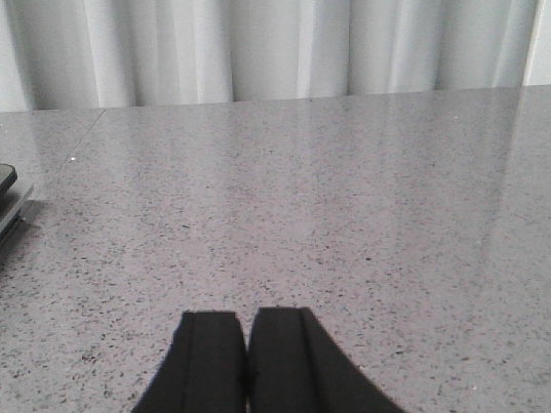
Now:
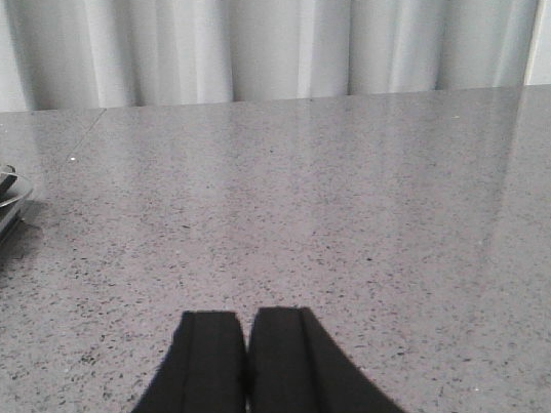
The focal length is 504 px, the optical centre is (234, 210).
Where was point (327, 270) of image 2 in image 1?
[327, 269]
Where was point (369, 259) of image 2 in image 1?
[368, 259]
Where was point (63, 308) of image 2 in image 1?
[63, 308]
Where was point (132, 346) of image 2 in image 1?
[133, 345]
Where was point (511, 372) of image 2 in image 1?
[509, 371]
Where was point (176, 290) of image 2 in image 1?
[177, 289]
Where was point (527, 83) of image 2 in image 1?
[526, 83]
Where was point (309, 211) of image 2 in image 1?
[308, 211]
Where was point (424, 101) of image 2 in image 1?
[423, 102]
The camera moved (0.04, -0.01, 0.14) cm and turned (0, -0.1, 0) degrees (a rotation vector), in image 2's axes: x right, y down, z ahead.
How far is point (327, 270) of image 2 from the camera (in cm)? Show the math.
Same point in image 1: (327, 269)
Lens distortion: small
With the camera's turn undone = (327, 269) rotated by (0, 0.1, 0) degrees = (328, 269)
Shift in x = 328 - 327 = 1 px, too small to triangulate
Estimated depth ≈ 29.8 cm
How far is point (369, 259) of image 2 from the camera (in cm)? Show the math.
Same point in image 1: (368, 259)
Lens distortion: small
With the camera's turn undone = (368, 259) rotated by (0, 0.1, 0) degrees = (369, 259)
Shift in x = 369 - 369 = 0 px, too small to triangulate
Estimated depth ≈ 30.7 cm
